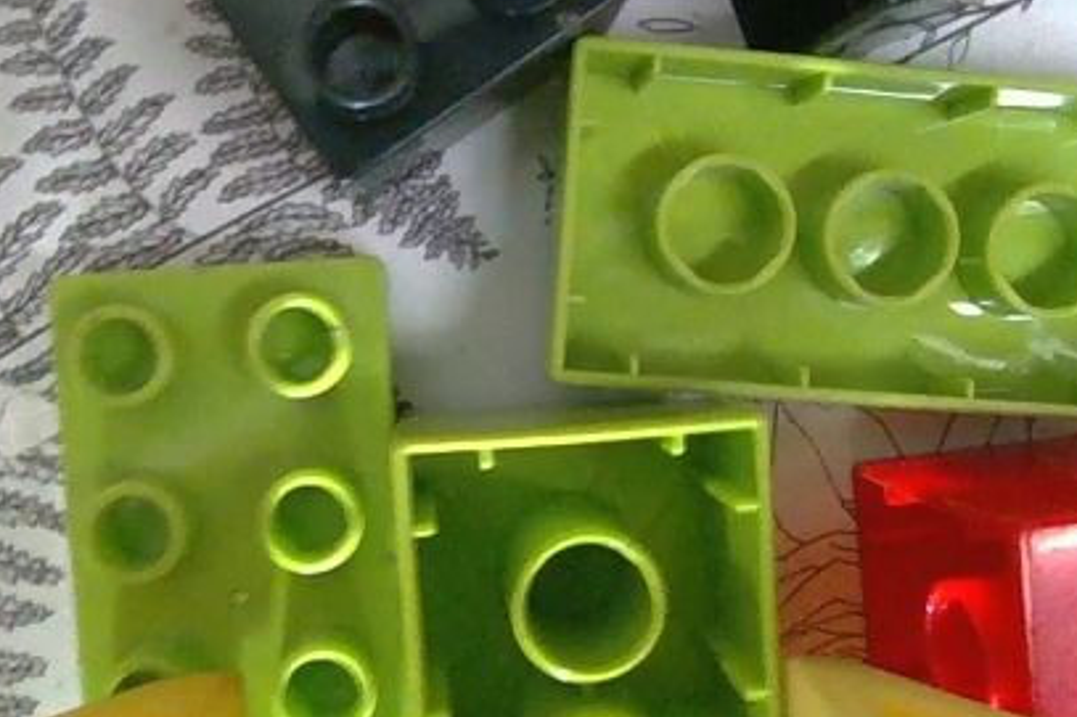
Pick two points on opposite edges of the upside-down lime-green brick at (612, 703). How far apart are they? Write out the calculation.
Actual size ≈ 3.0 cm
Endpoints: (426, 715), (780, 693)
Size in the image = sqrt((780 - 426)^2 + (715 - 693)^2) = 355 px
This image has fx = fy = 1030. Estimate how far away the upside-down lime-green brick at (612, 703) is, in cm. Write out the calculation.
Depth = focal length * actual size / size in the image = 1030 * 3.0 / 355 = 8.7 cm
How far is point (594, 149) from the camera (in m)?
0.097
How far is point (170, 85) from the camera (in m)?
0.105
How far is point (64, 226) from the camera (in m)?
0.105
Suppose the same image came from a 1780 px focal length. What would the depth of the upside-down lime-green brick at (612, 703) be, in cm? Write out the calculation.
Depth = focal length * actual size / size in the image = 1780 * 3.0 / 355 = 15.0 cm
